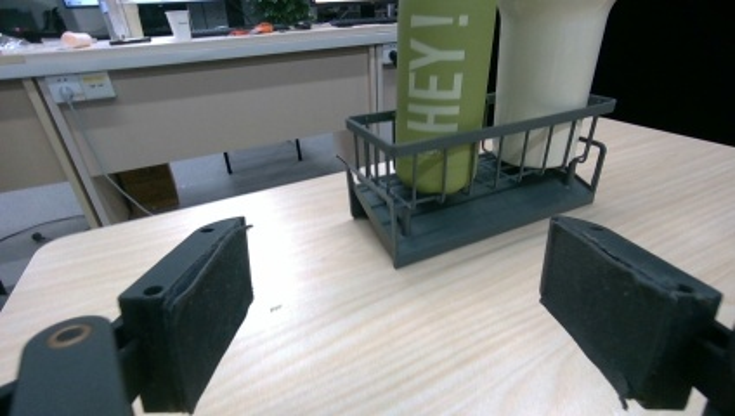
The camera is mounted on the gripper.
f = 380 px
From the viewpoint of this photo, pixel (x=195, y=134) is 145.2 centimetres away.
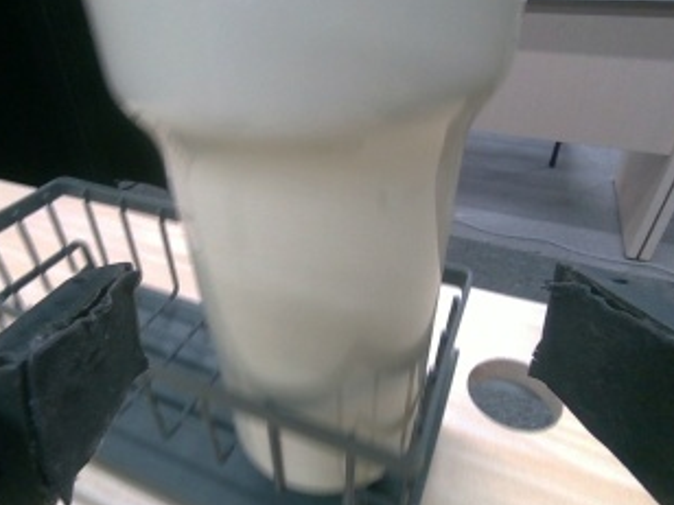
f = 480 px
From the viewpoint of this photo, pixel (x=585, y=383) is 8.4 centimetres away.
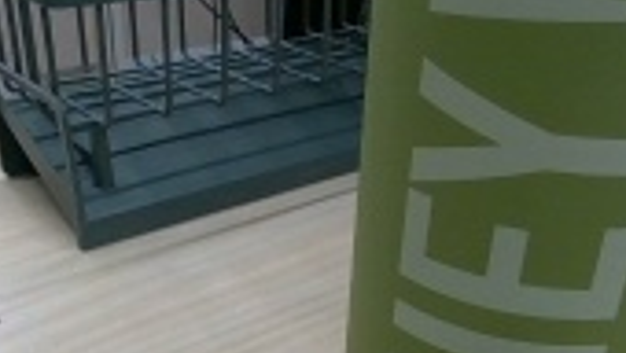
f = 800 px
From the viewpoint of this photo, pixel (x=340, y=270) is 31.0 centimetres away.
